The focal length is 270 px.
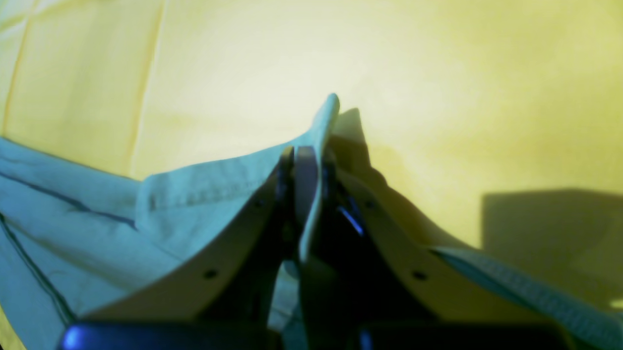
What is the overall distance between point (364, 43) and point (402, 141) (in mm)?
49

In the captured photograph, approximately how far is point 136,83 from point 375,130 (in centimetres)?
16.9

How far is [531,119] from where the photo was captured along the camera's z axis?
0.097 meters

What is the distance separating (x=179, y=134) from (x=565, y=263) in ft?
0.633

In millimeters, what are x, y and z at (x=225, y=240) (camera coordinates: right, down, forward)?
(-22, 17, 69)

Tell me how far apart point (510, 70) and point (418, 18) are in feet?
0.139

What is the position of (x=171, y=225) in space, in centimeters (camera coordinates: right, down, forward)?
(-7.9, 2.9, 15.2)

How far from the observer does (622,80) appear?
87 millimetres

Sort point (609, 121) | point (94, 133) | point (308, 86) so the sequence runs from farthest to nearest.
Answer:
point (94, 133), point (308, 86), point (609, 121)

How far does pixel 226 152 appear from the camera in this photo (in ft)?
0.487

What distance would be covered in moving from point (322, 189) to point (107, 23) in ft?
0.749

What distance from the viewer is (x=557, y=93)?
0.094 metres

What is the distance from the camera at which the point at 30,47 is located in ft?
0.839

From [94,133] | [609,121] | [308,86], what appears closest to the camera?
[609,121]

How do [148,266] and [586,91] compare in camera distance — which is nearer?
[586,91]

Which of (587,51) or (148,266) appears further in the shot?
(148,266)

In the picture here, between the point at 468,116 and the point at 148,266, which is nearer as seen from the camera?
the point at 468,116

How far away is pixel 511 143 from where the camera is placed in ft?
0.324

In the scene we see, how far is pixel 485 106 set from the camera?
102 mm

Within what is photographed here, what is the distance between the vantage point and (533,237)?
3.72 inches

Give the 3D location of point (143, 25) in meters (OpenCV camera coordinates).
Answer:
(-0.116, -0.103, 0.185)

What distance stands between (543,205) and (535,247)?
0.015m

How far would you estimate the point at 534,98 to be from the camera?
0.317ft
